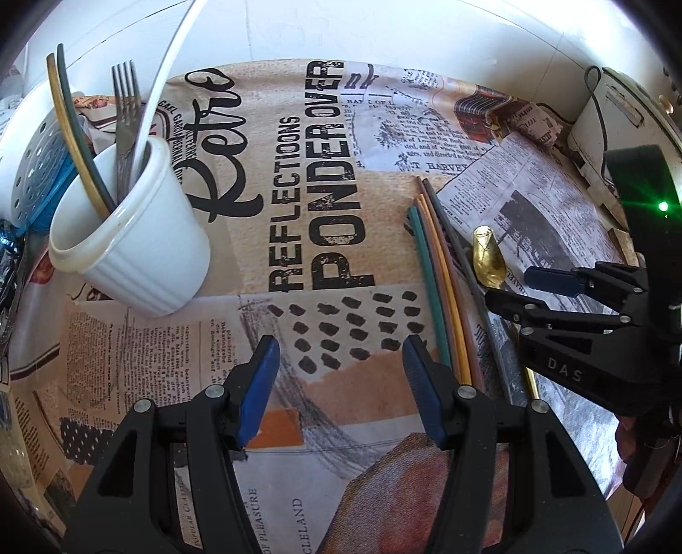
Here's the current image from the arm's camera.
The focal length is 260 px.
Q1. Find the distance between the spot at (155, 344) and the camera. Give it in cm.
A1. It's about 14.3 centimetres away.

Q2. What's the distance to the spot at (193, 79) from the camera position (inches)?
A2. About 7.9 inches.

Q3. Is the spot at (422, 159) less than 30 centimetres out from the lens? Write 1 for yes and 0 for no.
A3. 1

